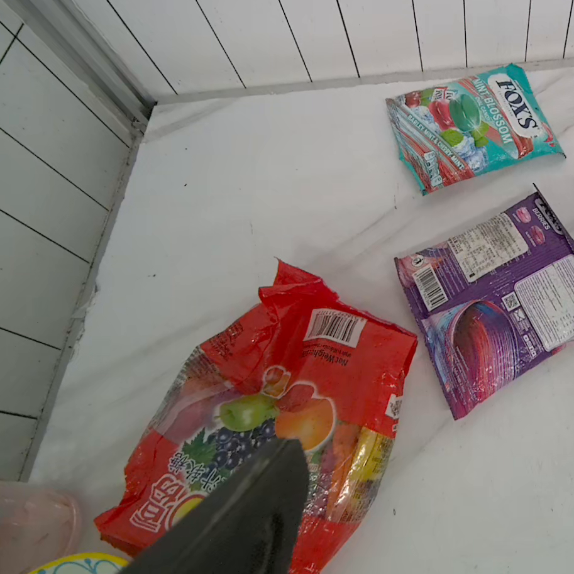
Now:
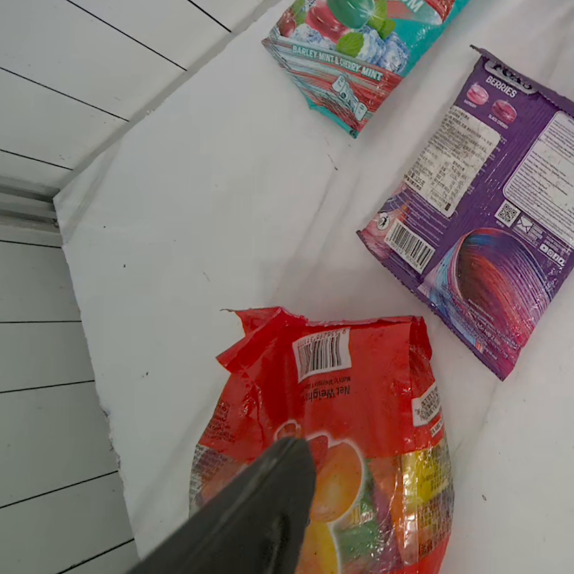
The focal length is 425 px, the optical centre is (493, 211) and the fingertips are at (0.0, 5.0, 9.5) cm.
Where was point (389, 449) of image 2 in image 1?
[359, 421]
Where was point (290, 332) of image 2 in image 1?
[315, 300]
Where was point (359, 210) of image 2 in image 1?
[400, 244]
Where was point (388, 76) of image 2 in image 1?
[467, 170]
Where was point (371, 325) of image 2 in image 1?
[384, 326]
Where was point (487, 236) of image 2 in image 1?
[490, 309]
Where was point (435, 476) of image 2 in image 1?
[380, 462]
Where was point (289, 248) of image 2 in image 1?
[329, 244]
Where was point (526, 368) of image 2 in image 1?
[473, 421]
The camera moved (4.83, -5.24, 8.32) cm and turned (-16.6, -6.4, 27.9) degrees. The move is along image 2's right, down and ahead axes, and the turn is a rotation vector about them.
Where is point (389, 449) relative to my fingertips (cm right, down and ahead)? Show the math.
In image 1: (359, 421)
Lens distortion: small
With the camera's turn undone = (359, 421) rotated by (16.6, 6.4, -27.9) degrees = (491, 308)
Parallax in y = 308 − 449 = -141 px
Pixels from centre = 308 − 211 = 97 px
Depth = (focal length × move down − pixels from centre × move ahead) ÷ parallax = (425 × (-5.24) − 97 × 8.32) ÷ (-141) = (-2227 − 807.04) ÷ (-141) = -3034.04 ÷ (-141) = 21.5 cm
Right of the camera ≈ -5.3 cm
Down from the camera ≈ 11.3 cm
Offset = (right, down, depth) − fingertips = (-5.3, 11.3, 21.5) − (0.0, 5.0, 9.5) = (-5.3, 6.3, 12.0) cm
Between the fingers? no
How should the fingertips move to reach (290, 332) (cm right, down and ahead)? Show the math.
In image 1: (315, 300)
Lens distortion: small
With the camera's turn undone = (315, 300) rotated by (16.6, 6.4, -27.9) degrees = (402, 236)
Parallax in x = 402 − 290 = 112 px
Pixels from centre = 402 − 493 = -91 px
Depth = (focal length × move right − pixels from centre × move ahead) ÷ parallax = (425 × 4.83 − (-91) × 8.32) ÷ 112 = (2052.75 − (-757.12)) ÷ 112 = 2809.87 ÷ 112 = 25.1 cm
Right of the camera ≈ -12.1 cm
Down from the camera ≈ 6.7 cm
Offset = (right, down, depth) − fingertips = (-12.1, 6.7, 25.1) − (0.0, 5.0, 9.5) = (-12.1, 1.7, 15.6) cm
Between the fingers? no
